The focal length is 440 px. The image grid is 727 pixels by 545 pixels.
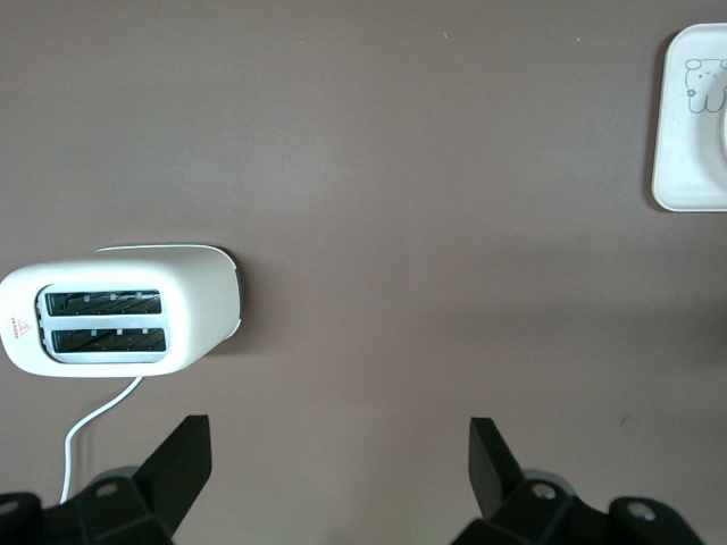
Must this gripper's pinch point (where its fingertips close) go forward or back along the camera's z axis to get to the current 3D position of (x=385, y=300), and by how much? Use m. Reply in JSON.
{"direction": "forward", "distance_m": 0.434}

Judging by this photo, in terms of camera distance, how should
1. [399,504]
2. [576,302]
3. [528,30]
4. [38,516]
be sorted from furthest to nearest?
1. [399,504]
2. [576,302]
3. [528,30]
4. [38,516]

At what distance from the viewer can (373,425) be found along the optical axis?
0.63 m

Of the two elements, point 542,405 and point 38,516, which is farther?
point 542,405

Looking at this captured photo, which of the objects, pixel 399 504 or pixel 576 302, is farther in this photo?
pixel 399 504

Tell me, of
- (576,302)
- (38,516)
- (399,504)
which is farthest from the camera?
(399,504)

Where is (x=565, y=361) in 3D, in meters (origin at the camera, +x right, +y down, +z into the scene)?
(0.271, 0.115, 0.600)

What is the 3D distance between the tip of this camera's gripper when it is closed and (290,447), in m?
0.52

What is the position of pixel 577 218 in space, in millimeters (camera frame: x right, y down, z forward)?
(274, -77, 570)

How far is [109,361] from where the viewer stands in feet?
1.55

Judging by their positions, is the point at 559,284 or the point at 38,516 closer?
the point at 38,516

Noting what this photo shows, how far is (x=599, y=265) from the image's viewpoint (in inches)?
22.74

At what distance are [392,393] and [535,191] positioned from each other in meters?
0.33

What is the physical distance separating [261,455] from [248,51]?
1.826 ft

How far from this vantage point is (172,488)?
0.12 metres

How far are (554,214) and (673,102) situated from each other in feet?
0.63

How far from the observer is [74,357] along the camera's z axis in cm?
47.1

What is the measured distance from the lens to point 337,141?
569 mm

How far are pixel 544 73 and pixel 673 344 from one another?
0.40m

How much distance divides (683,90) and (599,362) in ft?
1.18

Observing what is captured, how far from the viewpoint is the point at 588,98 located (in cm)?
54.6

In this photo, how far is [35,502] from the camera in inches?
3.93

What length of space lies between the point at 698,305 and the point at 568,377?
192mm

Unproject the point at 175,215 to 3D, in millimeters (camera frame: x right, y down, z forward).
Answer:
(-259, -84, 594)

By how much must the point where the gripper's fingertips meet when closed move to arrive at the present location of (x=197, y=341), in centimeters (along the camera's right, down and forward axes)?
(-17.3, 0.7, 30.9)

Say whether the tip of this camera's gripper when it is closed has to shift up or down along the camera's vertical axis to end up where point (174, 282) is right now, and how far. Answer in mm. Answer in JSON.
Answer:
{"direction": "up", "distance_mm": 57}

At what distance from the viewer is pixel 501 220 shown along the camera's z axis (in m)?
0.57
